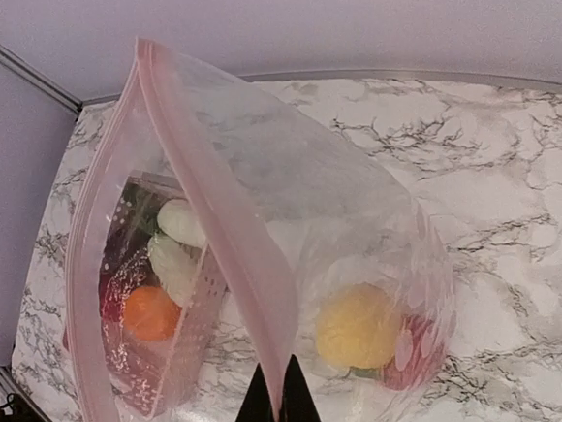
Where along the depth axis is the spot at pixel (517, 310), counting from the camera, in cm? 29.0 cm or so.
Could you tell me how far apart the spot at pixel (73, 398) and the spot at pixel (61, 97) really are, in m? ~0.710 m
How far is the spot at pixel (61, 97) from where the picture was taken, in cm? Estimated at 70.2 cm.
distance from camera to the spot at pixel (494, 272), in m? I'd say 0.313 m.
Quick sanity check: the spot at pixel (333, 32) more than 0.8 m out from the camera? No
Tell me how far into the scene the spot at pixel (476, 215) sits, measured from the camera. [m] The camera is 0.337 m from the spot at pixel (476, 215).
